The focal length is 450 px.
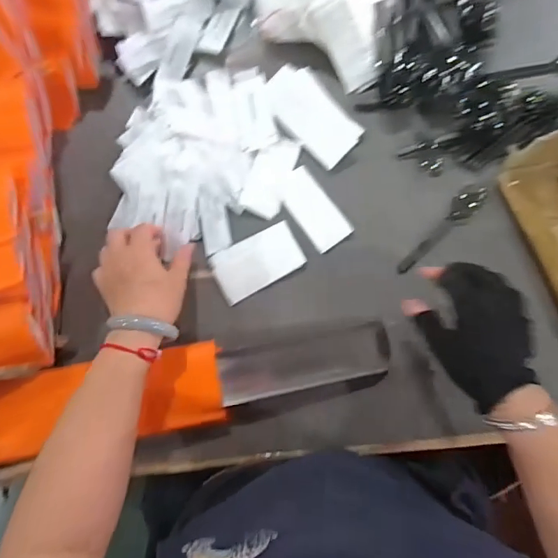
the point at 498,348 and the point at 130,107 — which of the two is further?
the point at 130,107

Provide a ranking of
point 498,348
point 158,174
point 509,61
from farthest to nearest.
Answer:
point 509,61, point 158,174, point 498,348

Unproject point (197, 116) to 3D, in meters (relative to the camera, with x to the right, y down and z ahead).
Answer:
(-0.094, -0.185, 0.501)

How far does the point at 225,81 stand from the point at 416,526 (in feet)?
1.57

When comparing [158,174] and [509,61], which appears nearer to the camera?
[158,174]

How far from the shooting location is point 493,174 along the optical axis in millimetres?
515

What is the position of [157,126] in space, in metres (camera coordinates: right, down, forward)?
(-0.139, -0.175, 0.499)

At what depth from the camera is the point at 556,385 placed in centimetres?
49.2

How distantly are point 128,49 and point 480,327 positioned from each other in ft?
1.57

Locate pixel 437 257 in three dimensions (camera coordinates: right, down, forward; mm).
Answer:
(175, -25, 504)

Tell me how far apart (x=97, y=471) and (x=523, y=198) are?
0.50m

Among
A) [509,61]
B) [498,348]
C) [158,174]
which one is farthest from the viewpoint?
[509,61]

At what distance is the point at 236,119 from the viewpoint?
0.51 m

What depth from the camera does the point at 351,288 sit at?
50.4 cm

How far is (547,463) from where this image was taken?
0.38 meters

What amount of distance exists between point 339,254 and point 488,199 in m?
0.18

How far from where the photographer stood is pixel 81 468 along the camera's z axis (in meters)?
0.34

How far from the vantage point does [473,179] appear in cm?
51.8

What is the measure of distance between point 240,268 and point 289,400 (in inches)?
6.03

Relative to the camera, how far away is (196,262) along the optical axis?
0.50 m

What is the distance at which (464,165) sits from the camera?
51.4cm

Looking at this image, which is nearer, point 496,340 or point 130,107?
point 496,340

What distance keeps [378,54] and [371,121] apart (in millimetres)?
79
